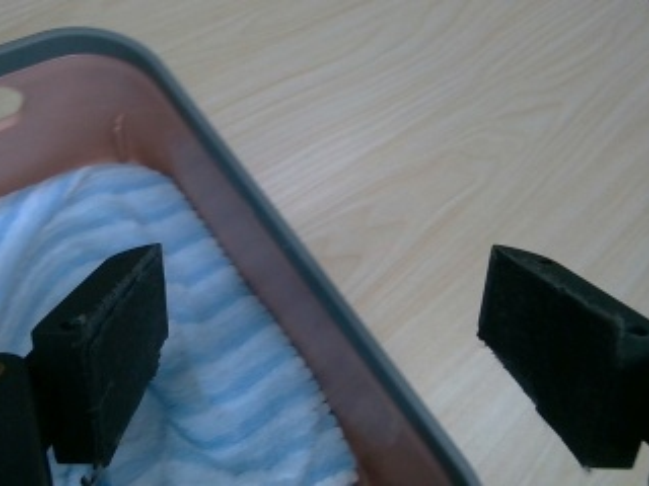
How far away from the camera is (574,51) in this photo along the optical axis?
0.423 meters

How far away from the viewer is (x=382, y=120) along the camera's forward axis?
1.073ft

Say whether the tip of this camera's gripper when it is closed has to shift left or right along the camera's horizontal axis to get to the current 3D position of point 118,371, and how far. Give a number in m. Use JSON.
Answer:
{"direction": "left", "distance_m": 0.034}

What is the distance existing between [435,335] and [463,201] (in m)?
0.101

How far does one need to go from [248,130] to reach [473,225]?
0.166 metres

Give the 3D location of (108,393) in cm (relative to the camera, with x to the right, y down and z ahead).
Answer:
(-3.5, 2.4, 6.8)

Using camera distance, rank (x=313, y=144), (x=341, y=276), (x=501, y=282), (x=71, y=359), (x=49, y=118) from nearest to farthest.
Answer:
(x=71, y=359) < (x=501, y=282) < (x=49, y=118) < (x=341, y=276) < (x=313, y=144)

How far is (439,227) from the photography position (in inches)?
11.93

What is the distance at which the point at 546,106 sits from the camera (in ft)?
1.251

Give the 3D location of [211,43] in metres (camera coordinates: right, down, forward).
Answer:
(-0.082, -0.145, 0.313)

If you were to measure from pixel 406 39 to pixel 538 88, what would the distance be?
0.395 feet

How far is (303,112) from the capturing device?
31.1 centimetres

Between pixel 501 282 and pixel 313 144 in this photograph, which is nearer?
pixel 501 282

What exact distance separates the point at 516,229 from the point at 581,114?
0.146m

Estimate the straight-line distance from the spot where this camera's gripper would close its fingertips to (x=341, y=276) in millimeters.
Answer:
156

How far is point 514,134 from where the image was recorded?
0.358 metres

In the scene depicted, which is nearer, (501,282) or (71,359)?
(71,359)

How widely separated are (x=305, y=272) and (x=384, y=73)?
0.232 meters

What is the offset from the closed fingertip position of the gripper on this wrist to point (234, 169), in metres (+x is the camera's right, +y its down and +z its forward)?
(-0.036, -0.038, 0.063)

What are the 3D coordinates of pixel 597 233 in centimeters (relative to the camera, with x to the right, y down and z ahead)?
(19.8, -0.7, 33.8)

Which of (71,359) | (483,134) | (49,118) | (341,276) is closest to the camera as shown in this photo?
(71,359)

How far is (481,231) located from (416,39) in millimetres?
176

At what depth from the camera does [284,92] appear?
0.314 m

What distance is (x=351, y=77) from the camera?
0.336 meters

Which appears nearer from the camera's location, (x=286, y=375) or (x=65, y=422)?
(x=65, y=422)

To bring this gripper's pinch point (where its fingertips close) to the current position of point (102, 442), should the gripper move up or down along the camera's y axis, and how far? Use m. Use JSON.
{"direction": "down", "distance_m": 0.024}

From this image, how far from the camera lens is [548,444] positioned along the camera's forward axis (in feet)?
0.862
